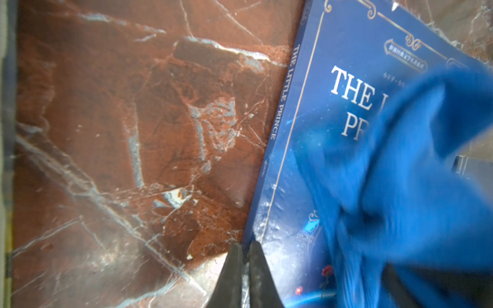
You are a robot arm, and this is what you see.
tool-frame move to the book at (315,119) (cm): 4.2 to the right, 5.7 up, 4.0 forward
